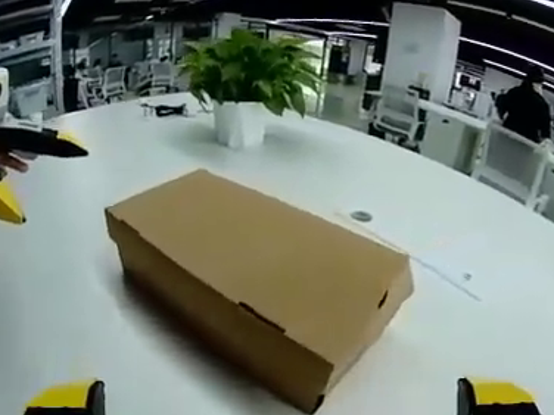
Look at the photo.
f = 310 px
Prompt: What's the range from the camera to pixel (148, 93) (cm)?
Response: 543.6 centimeters

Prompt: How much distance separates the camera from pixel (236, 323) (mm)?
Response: 225 millimeters

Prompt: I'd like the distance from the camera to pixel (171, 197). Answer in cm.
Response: 35.1 centimeters

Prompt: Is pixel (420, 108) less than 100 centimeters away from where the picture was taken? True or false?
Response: false

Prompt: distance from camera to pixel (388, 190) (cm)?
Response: 66.2 centimeters

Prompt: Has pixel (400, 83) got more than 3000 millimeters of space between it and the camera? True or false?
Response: true

